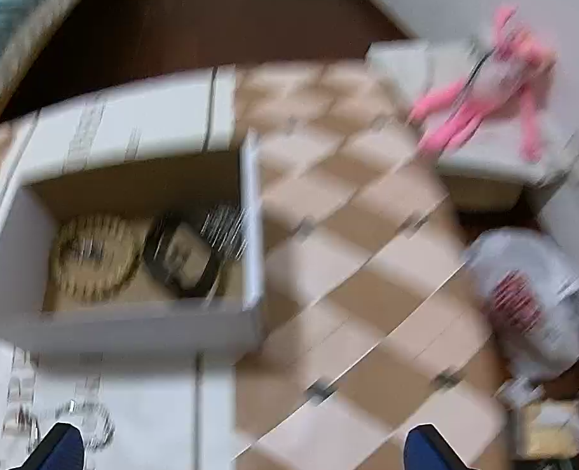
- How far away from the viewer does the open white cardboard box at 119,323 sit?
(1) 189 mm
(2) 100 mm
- 1
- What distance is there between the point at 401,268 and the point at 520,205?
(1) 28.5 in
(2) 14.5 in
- 1
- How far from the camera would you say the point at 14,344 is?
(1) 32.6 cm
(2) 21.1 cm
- 2
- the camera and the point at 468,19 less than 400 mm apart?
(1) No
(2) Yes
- 1
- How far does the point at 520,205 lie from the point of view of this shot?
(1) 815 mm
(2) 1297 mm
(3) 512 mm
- 1
